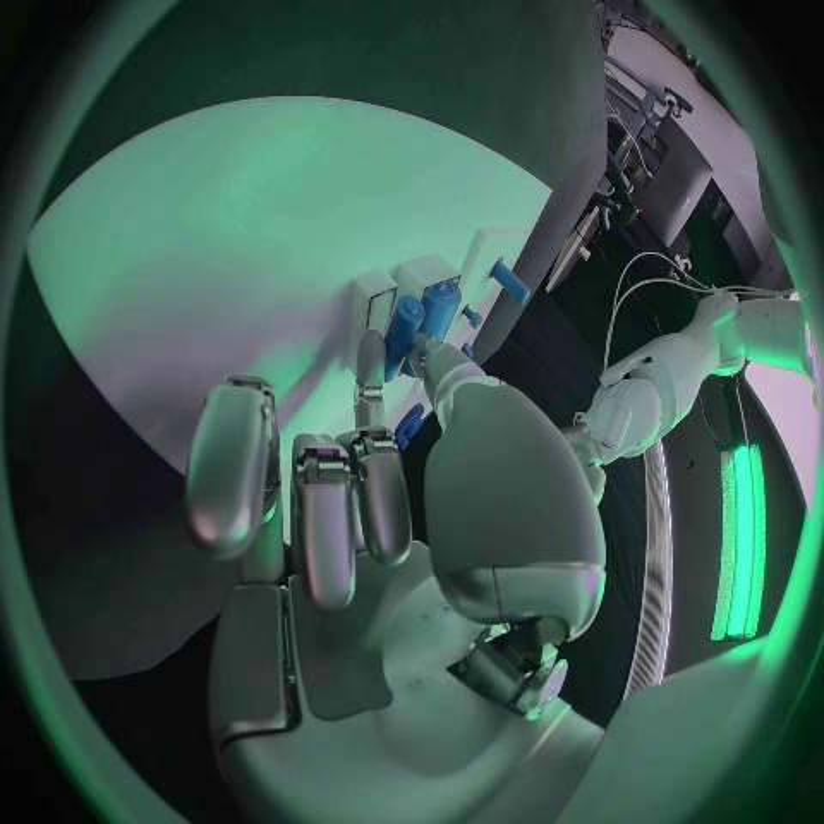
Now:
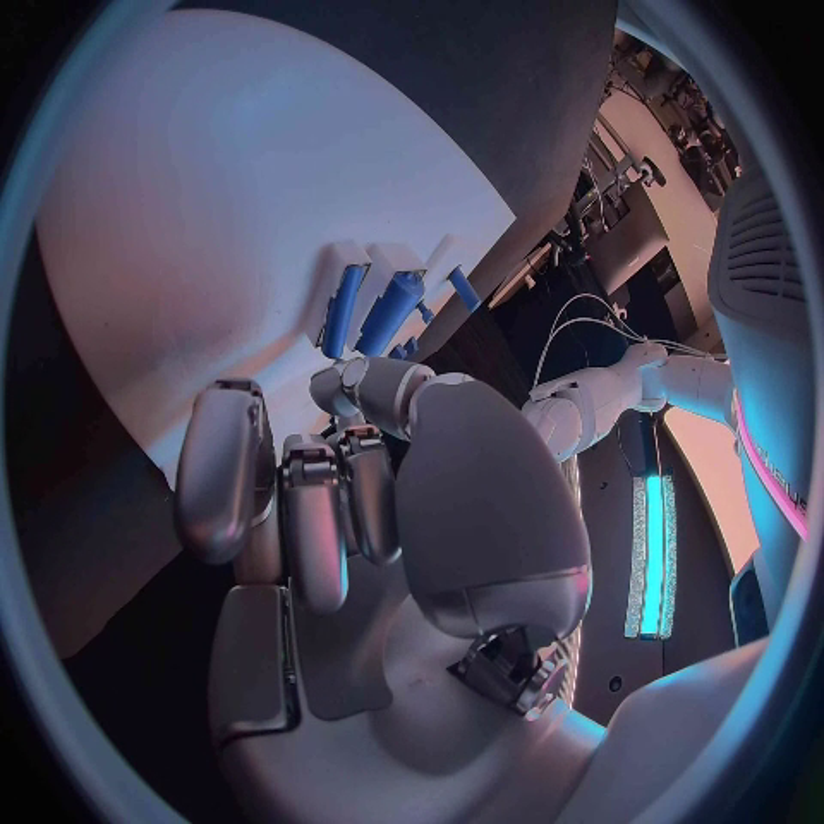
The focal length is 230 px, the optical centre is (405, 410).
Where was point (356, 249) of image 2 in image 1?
[379, 278]
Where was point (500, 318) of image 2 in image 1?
[560, 300]
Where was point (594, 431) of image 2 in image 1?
[676, 409]
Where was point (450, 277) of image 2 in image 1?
[493, 273]
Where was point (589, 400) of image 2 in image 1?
[666, 374]
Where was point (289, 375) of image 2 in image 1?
[340, 409]
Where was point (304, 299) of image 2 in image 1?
[338, 338]
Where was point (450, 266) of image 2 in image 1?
[490, 263]
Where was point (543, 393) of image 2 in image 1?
[615, 377]
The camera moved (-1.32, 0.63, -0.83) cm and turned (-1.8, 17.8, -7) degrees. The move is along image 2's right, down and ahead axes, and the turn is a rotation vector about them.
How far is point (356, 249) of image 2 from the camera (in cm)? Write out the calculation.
In image 1: (379, 278)
Lens distortion: too large to triangulate
Depth by eye: about 10.5 cm
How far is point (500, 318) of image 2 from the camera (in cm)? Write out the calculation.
In image 1: (560, 300)
Lens distortion: too large to triangulate
Depth by eye: about 227.5 cm
